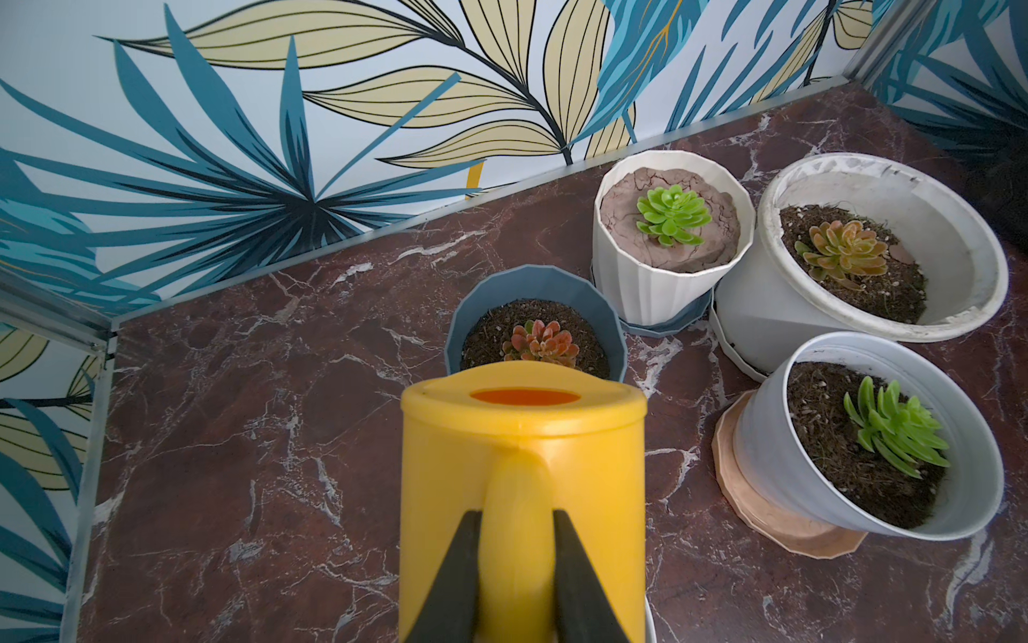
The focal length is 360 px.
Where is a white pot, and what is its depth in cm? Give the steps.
Location: (648, 293)
Endpoints: (612, 166), (711, 288)
Size in pixels = √((711 − 612)² + (288 − 166)²) = 157 px
Actual size ≈ 14.9 cm
Distance = focal length × actual size / size in pixels = 360 × 14.9 / 157 = 34.2 cm
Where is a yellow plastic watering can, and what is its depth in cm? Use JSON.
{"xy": [522, 503], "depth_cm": 8.0}
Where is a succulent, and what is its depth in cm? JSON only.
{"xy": [897, 425], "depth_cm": 28.3}
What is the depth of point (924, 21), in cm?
48.1
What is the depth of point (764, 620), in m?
0.313
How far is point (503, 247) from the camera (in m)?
0.506
